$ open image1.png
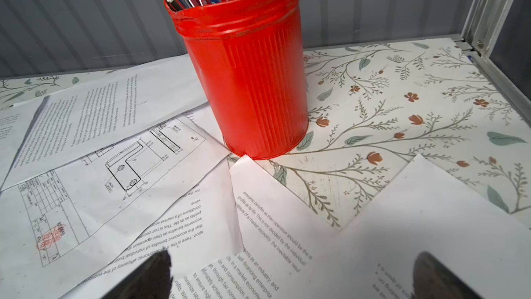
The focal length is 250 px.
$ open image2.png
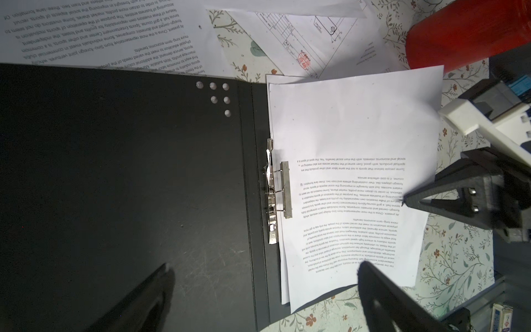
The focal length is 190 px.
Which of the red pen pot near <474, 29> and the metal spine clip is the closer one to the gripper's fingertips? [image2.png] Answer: The metal spine clip.
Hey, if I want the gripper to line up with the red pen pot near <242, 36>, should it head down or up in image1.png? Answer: Up.
